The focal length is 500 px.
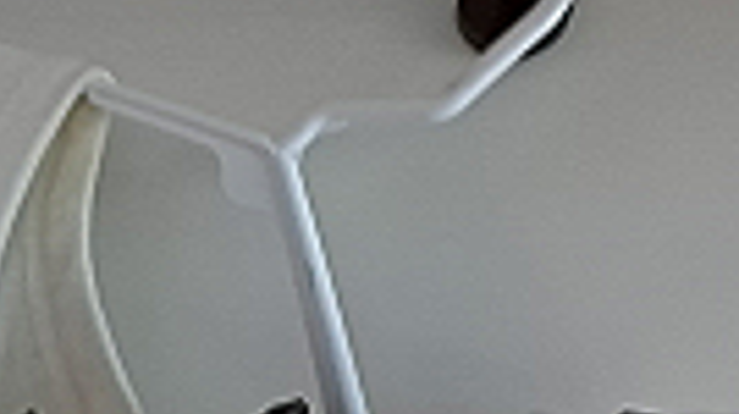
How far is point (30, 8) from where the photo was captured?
0.266 m

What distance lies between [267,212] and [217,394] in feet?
0.234

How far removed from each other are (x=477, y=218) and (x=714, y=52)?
11.5 cm

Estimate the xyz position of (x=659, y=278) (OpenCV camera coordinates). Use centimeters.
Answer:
(10.0, 2.5, 16.9)

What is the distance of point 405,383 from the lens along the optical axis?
17.1cm

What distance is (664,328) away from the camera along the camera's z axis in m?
0.164

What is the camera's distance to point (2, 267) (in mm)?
175

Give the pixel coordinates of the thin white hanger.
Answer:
[311, 256]

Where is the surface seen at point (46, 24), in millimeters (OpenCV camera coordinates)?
(-170, -96, 260)

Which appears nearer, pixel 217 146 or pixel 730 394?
pixel 730 394

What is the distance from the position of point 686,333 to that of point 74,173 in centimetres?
22.8

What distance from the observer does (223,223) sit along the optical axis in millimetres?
203

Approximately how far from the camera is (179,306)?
0.194 m

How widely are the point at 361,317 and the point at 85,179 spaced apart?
12.0 cm

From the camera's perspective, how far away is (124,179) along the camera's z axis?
21.7 cm

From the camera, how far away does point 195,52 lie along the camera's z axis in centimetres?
23.6
